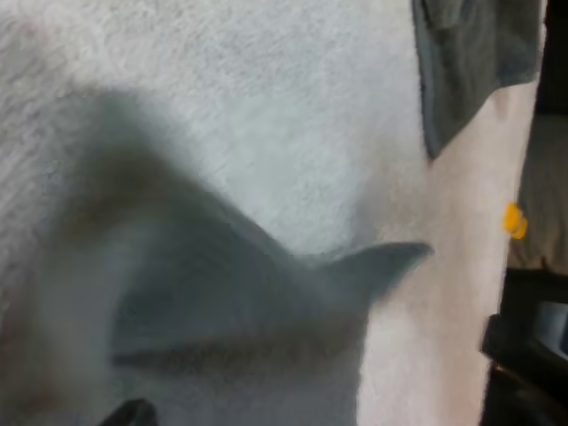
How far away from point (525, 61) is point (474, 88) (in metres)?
0.10

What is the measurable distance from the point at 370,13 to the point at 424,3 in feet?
0.21

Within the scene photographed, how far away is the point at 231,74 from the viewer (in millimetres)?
231

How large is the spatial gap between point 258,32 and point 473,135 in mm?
314

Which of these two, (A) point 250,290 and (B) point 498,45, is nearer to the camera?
(A) point 250,290

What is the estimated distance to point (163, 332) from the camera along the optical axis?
19.5 centimetres

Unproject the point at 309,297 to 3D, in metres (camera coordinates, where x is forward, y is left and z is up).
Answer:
(0.295, -0.013, -0.042)

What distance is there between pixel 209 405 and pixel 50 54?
132 millimetres

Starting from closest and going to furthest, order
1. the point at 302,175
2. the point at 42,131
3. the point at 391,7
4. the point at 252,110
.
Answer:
the point at 42,131 < the point at 252,110 < the point at 302,175 < the point at 391,7

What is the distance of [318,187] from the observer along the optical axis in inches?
11.85

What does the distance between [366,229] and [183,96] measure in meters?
0.17

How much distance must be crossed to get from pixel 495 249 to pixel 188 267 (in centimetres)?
49.9

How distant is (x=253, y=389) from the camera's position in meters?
0.25

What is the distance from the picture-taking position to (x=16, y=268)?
168 millimetres

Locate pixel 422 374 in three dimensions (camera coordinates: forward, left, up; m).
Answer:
(0.484, -0.113, -0.131)

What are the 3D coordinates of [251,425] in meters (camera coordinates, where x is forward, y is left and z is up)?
(0.262, 0.014, -0.093)

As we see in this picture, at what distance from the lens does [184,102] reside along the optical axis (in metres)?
0.21

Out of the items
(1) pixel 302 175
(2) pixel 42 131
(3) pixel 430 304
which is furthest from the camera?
(3) pixel 430 304

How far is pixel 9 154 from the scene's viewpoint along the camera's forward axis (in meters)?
0.16

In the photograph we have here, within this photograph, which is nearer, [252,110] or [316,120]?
[252,110]

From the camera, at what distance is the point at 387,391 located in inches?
16.44

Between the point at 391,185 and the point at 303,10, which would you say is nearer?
the point at 303,10

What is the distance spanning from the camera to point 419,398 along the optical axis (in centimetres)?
48.5
